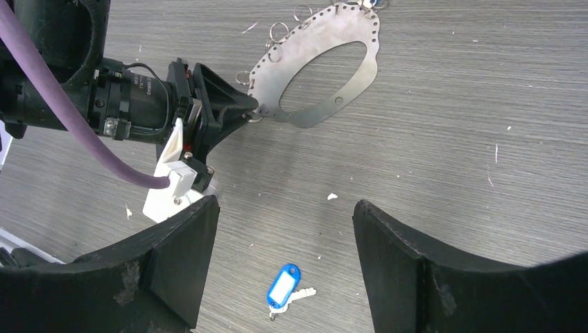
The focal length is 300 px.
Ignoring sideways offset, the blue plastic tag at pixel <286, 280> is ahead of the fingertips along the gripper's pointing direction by 2.9 centimetres.
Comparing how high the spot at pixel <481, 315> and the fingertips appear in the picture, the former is lower.
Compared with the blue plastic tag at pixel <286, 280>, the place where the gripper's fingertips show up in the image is higher.
